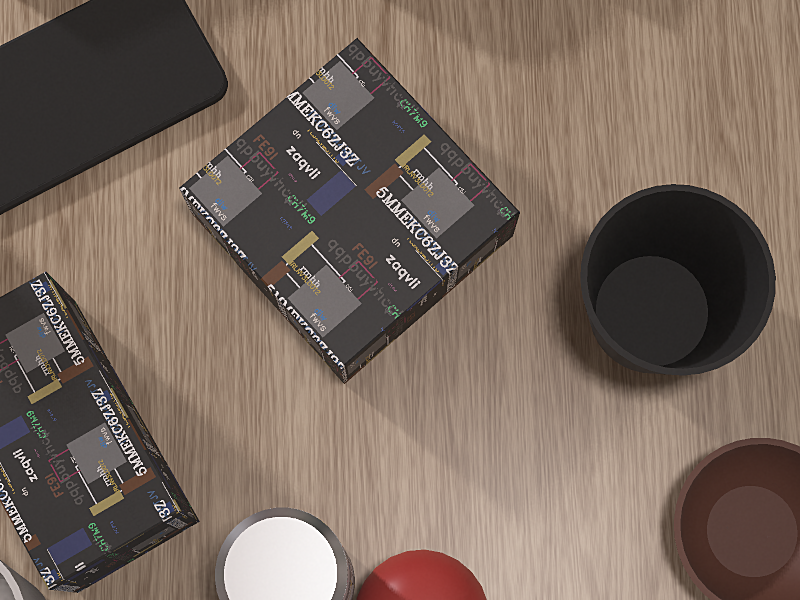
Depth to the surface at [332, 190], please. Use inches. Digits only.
30.4

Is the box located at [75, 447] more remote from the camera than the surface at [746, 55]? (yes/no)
no

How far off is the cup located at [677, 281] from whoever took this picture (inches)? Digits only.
31.9

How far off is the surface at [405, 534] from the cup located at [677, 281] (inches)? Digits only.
7.2

